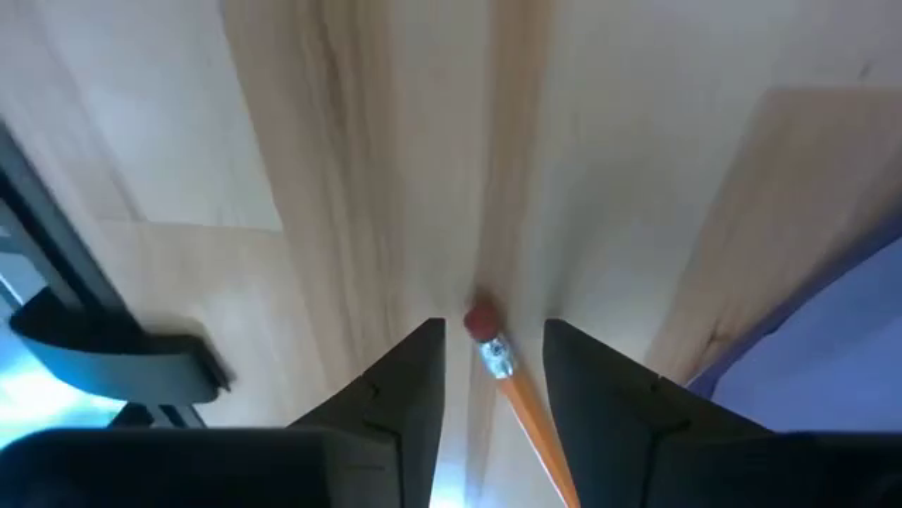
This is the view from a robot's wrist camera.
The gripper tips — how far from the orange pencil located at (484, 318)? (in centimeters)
0.5 cm

